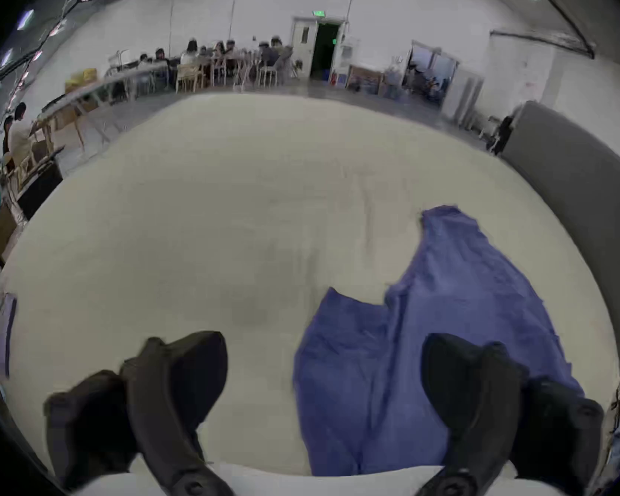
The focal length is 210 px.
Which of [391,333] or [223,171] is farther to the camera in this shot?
[223,171]

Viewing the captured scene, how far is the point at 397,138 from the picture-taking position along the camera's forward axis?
61.9 centimetres

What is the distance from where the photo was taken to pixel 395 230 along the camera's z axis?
306mm

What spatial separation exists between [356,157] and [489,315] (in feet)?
1.371

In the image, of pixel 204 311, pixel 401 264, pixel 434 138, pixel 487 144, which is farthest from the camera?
pixel 487 144

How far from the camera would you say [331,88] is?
4.533 meters

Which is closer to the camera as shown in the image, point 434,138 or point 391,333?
point 391,333

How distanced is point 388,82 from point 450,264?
257.38 inches

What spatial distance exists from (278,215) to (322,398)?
0.777ft

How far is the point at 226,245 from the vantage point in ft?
0.839

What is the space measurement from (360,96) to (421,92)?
3233mm

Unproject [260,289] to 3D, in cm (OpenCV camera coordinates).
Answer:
(-5.3, 4.5, 22.3)

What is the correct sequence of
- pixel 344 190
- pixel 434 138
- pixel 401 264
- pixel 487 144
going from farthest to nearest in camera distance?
pixel 487 144 → pixel 434 138 → pixel 344 190 → pixel 401 264

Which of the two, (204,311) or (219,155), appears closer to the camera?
(204,311)

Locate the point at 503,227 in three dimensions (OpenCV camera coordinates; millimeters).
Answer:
(459, -44, 361)

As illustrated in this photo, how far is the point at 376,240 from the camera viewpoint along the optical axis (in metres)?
0.287

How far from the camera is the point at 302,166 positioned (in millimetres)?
401

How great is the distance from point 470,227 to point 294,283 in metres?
0.338

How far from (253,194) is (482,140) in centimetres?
660.8

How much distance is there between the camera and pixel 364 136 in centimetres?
57.8

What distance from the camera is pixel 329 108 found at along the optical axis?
0.776 metres

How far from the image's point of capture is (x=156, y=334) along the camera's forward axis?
17.1 centimetres

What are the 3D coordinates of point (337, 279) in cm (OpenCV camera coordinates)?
(3.2, 3.6, 24.1)
